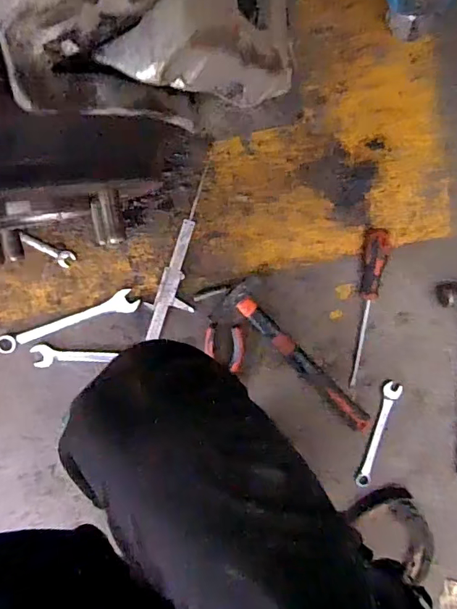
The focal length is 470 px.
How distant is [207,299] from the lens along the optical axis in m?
0.674

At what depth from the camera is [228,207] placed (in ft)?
2.179

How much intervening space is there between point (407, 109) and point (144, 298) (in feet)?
1.511

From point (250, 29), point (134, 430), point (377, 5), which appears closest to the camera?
point (250, 29)

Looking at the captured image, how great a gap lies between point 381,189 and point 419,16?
8.54 inches

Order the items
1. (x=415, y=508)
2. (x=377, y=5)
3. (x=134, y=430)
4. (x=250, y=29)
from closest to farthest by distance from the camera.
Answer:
(x=250, y=29) < (x=134, y=430) < (x=377, y=5) < (x=415, y=508)

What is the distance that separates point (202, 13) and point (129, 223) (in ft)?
1.716

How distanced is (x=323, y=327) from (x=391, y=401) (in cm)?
15.5

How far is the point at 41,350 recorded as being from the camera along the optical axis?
671mm

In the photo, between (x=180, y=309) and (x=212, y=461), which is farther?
(x=180, y=309)

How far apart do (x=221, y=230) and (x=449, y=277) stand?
13.56 inches

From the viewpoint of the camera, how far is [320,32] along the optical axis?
618 millimetres

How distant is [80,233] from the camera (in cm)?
65.3

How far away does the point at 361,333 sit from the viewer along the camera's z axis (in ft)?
2.312

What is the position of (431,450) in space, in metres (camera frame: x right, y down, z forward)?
(0.307, 0.221, 0.718)

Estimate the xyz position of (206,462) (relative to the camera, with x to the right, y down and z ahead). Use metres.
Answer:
(-0.018, 0.128, 0.386)

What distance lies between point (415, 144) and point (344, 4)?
212 millimetres

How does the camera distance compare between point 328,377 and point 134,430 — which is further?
point 328,377

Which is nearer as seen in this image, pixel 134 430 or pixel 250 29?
pixel 250 29

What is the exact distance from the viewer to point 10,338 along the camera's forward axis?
66.6 centimetres

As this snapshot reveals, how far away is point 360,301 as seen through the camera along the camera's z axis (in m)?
0.696

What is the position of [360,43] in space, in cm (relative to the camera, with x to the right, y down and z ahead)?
(18.2, -35.8, 63.1)

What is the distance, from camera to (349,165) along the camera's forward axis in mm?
663
